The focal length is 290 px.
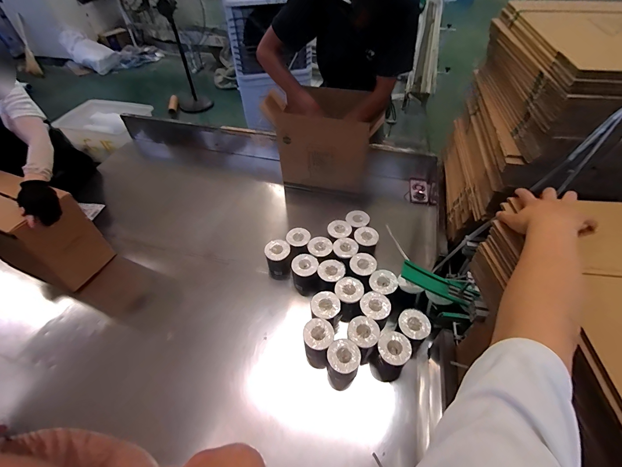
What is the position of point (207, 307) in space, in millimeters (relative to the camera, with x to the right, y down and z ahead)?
(-370, 265, 1051)

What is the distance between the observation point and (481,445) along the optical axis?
0.216 meters

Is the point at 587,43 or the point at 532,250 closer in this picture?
the point at 532,250

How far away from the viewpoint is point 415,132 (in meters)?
2.342

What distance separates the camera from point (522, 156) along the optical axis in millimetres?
677

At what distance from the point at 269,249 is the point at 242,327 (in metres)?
0.286

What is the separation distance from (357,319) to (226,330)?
446 millimetres

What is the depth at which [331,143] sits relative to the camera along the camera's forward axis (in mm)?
1226

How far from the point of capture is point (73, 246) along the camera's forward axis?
1.020m

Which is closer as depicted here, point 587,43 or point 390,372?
point 587,43

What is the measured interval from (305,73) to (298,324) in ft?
7.419

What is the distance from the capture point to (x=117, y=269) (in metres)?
1.149

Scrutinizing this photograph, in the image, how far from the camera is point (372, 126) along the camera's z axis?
1.158m

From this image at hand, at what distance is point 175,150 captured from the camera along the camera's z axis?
1.785 metres

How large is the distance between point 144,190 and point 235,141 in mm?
579

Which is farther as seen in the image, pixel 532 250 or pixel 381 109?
pixel 381 109

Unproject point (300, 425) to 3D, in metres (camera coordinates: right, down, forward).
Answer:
(-0.029, 0.547, 0.838)

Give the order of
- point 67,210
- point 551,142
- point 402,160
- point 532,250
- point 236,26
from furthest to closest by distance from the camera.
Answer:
point 236,26
point 402,160
point 67,210
point 551,142
point 532,250

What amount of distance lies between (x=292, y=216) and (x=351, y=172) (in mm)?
354

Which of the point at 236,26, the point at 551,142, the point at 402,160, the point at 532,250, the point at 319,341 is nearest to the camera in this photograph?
the point at 532,250

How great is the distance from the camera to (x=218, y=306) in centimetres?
105.2

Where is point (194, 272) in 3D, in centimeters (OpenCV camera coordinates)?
(-47.9, 16.0, 120.8)

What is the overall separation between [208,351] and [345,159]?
929 millimetres
